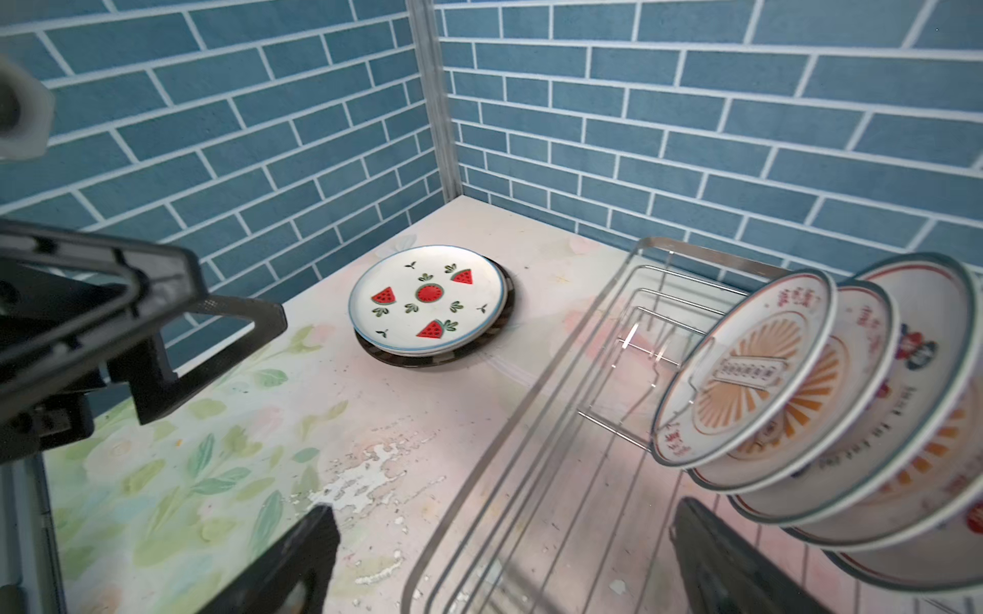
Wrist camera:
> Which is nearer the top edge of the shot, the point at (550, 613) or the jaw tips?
the jaw tips
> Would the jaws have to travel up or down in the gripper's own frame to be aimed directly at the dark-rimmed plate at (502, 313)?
down
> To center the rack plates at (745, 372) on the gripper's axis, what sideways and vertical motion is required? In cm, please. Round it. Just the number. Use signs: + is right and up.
(19, -6)
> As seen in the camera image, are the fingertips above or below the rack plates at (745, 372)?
below
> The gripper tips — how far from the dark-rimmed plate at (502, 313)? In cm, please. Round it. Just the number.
37
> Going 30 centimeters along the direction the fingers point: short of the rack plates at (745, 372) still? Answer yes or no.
no
